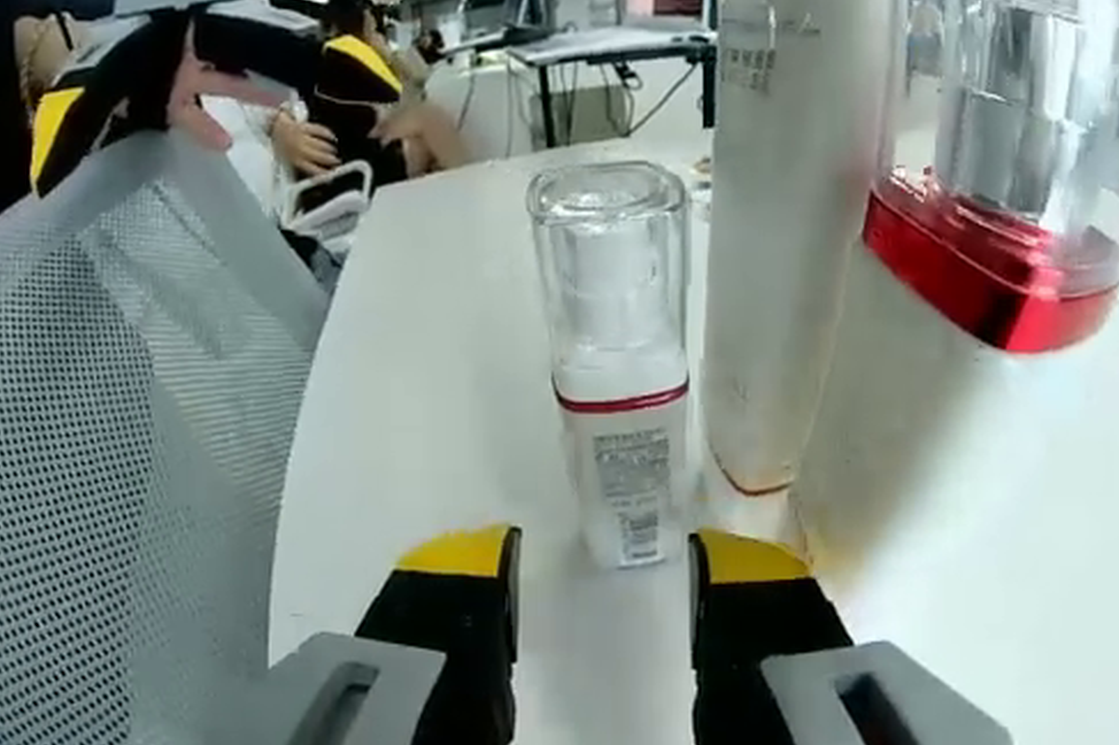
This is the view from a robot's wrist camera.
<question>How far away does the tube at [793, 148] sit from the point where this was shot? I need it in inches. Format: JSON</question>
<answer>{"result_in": 3.1}</answer>
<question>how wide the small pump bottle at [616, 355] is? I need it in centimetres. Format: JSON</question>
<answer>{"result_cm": 2.8}</answer>
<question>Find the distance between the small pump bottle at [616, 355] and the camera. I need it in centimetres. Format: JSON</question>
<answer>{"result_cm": 9.0}</answer>
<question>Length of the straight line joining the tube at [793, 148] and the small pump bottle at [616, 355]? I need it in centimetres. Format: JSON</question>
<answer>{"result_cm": 5.0}</answer>
